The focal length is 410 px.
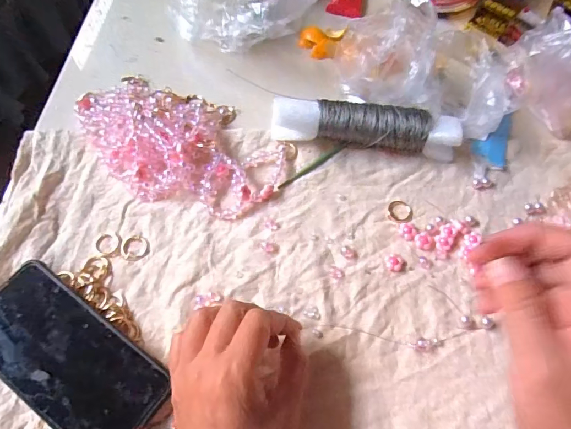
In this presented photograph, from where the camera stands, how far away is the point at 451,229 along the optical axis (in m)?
0.361

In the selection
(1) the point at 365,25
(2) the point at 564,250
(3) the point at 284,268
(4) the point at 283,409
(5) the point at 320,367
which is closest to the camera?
(2) the point at 564,250

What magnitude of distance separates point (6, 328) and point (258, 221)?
0.693 ft

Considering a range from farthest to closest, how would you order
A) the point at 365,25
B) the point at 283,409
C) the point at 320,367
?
the point at 365,25 → the point at 320,367 → the point at 283,409

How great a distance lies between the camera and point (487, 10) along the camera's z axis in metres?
0.451

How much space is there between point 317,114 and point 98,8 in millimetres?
334

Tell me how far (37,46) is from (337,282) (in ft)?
3.325

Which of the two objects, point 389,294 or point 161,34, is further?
point 161,34

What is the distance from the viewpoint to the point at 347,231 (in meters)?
0.371

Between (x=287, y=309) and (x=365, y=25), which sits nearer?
(x=287, y=309)

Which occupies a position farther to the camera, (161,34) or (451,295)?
(161,34)

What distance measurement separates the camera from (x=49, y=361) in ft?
1.021

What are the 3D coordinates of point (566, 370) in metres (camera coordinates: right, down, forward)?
(0.136, 0.075, 0.191)

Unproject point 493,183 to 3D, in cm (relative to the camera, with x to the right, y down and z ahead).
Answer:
(20.0, -3.0, 38.2)

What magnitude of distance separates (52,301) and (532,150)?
1.511 ft

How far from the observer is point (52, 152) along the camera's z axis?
0.415 meters

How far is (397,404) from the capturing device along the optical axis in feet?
0.995

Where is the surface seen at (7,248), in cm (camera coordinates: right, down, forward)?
(-23.6, 2.9, 35.9)

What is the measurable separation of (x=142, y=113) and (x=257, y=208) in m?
0.141

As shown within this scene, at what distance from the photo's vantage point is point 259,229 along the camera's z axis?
37.4 cm

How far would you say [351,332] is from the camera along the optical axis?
32.8cm

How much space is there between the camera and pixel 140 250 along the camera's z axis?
1.209ft

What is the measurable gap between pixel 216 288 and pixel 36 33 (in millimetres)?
964
